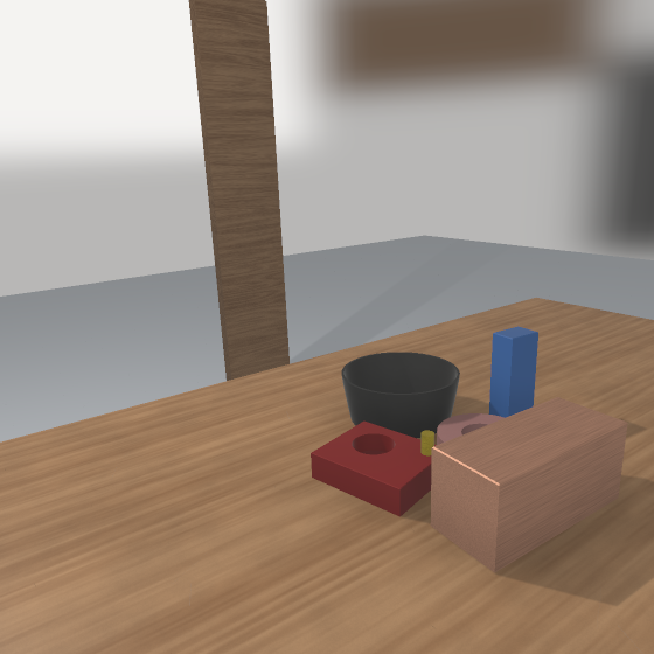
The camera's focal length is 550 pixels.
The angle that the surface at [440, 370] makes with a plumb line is 9 deg.
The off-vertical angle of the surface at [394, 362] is 8 deg.
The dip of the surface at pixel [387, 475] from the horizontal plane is 1 deg.
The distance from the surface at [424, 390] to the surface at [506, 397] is 9 centimeters.
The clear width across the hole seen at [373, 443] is 3 centimeters.
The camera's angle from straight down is 74 deg.
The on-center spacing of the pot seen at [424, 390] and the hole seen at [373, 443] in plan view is 9 centimeters.
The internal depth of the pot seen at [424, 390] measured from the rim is 4 centimeters.
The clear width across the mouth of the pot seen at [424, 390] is 10 centimeters.
